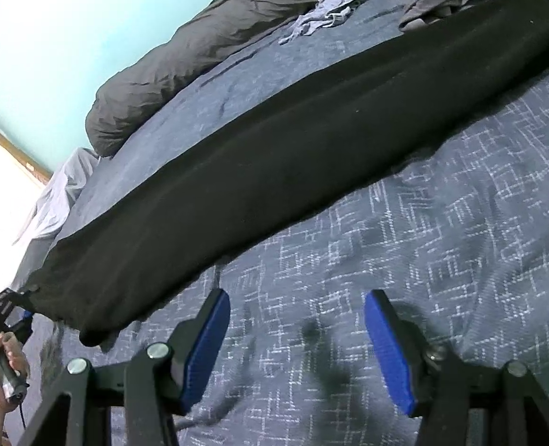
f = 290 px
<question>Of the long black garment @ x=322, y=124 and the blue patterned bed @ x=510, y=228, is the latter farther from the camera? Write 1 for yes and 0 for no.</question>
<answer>0</answer>
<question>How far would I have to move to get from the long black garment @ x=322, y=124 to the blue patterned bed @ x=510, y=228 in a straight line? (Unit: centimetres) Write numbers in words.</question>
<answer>Fifteen centimetres.</answer>
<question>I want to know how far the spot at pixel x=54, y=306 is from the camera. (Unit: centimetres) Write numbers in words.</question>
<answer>Thirty-four centimetres.</answer>
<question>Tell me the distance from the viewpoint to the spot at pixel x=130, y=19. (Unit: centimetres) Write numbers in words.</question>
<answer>Eighty-nine centimetres.</answer>
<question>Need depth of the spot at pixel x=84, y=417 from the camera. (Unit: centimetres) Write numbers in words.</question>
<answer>Five centimetres.</answer>
